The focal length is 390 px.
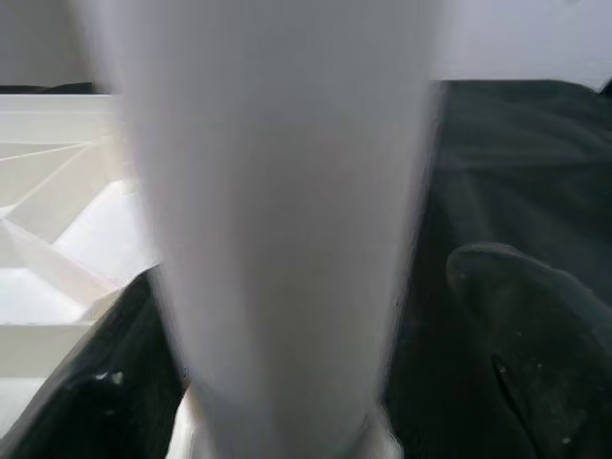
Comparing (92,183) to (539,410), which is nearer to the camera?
(539,410)

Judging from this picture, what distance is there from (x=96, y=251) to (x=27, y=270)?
34 millimetres

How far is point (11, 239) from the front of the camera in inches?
8.41

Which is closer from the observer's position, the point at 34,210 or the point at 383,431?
the point at 383,431

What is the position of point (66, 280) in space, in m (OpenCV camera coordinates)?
(-0.122, 0.028, 0.193)

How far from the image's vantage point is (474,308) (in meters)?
0.084

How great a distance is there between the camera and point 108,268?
0.203 meters

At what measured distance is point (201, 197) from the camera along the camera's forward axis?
5.3cm

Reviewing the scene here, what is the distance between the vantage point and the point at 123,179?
291 millimetres

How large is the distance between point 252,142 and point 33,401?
0.050 metres

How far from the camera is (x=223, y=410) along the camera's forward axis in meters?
0.065

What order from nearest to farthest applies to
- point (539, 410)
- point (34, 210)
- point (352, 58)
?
point (352, 58) → point (539, 410) → point (34, 210)

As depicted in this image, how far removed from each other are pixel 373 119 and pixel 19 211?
10.60 inches

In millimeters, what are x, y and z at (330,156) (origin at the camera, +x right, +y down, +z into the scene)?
(3, -8, 46)

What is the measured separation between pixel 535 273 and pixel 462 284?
0.72 inches

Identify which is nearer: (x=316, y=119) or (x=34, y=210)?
(x=316, y=119)

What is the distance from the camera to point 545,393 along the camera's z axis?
63mm

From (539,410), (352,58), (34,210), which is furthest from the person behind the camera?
(34,210)

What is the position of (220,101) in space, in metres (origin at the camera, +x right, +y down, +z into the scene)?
(-0.010, -0.015, 0.046)

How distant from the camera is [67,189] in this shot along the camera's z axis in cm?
26.3

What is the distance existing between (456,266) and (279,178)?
0.059m

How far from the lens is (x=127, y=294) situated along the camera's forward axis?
6.9 cm

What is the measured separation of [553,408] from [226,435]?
5.4 centimetres
